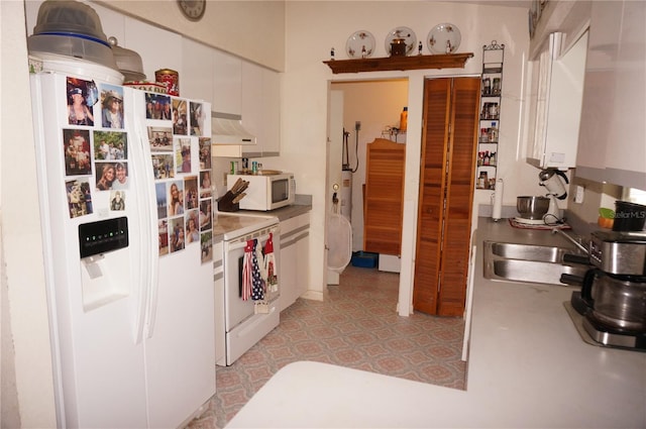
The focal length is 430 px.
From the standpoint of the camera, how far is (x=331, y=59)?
4004mm

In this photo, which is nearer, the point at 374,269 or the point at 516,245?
the point at 516,245

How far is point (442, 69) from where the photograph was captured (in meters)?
3.69

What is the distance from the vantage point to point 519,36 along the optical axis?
351cm

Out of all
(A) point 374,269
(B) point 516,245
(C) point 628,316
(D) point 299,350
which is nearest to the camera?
(C) point 628,316

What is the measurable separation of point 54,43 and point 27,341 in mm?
1229

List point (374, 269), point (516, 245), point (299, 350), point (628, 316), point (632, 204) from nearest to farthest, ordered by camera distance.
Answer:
point (628, 316) < point (632, 204) < point (516, 245) < point (299, 350) < point (374, 269)

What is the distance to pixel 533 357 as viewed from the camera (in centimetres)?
118

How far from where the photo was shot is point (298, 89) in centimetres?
425

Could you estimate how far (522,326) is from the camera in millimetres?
1399

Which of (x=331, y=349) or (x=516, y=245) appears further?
(x=331, y=349)

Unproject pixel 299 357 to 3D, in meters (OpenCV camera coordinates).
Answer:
(-0.18, 1.06, 3.19)

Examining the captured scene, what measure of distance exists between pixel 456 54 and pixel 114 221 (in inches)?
116

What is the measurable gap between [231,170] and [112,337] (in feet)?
7.69

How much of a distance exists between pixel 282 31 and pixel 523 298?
11.3 ft

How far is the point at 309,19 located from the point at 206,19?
1.37 m

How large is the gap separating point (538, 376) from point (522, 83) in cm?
309

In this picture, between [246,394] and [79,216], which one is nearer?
[79,216]

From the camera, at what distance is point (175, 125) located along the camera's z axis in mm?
2115

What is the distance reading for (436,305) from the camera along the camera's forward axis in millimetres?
3967

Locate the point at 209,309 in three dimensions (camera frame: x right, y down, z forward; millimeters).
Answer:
(-659, 551, 2502)

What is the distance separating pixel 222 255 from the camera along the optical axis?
9.26ft

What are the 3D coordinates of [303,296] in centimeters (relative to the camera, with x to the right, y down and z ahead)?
(-20, 85, 446)
